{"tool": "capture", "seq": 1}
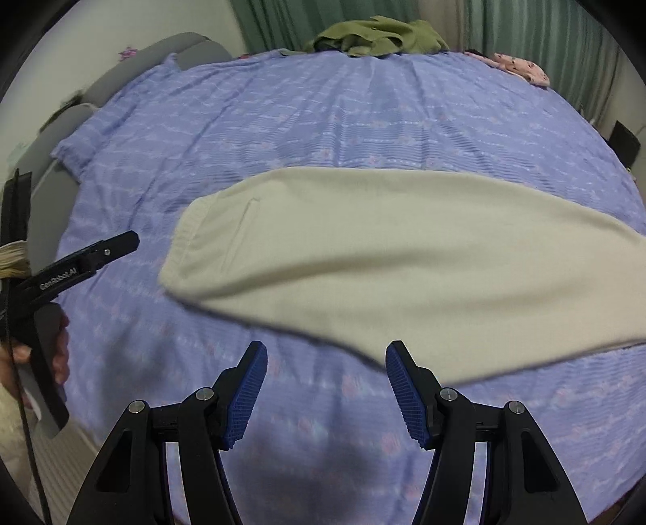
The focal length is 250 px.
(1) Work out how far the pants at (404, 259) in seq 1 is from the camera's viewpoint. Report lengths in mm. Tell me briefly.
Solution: Around 253 mm.
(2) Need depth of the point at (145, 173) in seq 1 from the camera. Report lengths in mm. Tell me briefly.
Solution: 426 mm from the camera.
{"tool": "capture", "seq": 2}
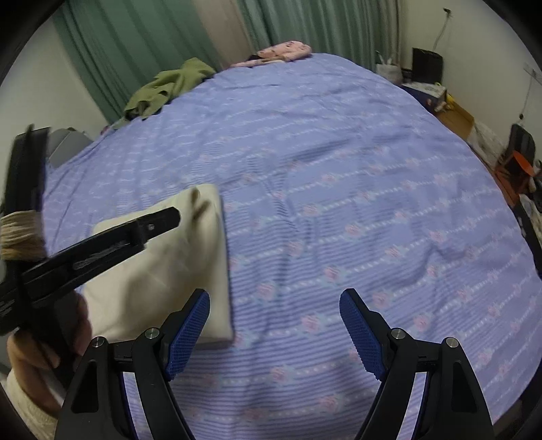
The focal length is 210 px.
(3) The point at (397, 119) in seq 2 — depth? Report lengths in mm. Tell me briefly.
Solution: The camera is 397 mm from the point at (397, 119) in seq 2.
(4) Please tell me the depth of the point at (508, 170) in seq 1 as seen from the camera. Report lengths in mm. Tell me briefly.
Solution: It's roughly 293 mm from the lens.
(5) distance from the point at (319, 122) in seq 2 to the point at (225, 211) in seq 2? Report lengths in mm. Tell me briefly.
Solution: Around 295 mm, point to point.
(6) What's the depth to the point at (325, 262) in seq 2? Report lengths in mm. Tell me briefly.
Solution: Looks like 258 mm.
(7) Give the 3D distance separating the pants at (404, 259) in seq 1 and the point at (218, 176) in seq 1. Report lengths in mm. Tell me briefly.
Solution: They're about 342 mm apart.
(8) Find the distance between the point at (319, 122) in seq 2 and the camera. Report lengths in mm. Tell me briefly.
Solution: Around 418 mm.
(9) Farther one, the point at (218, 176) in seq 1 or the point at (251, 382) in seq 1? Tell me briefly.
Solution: The more distant is the point at (218, 176) in seq 1.
